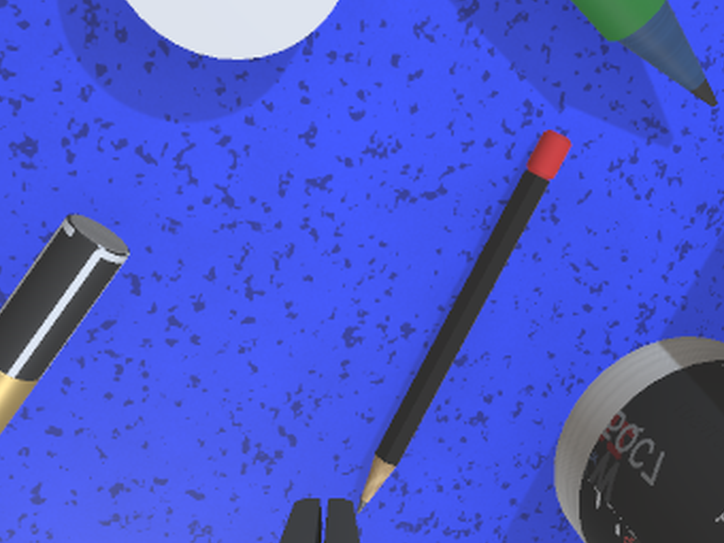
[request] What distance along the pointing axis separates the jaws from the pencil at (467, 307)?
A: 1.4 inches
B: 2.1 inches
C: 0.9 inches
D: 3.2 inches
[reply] D
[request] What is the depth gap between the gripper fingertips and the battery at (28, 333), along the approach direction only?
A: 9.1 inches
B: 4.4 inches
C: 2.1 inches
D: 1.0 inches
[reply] C
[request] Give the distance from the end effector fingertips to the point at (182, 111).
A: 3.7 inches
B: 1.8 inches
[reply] A
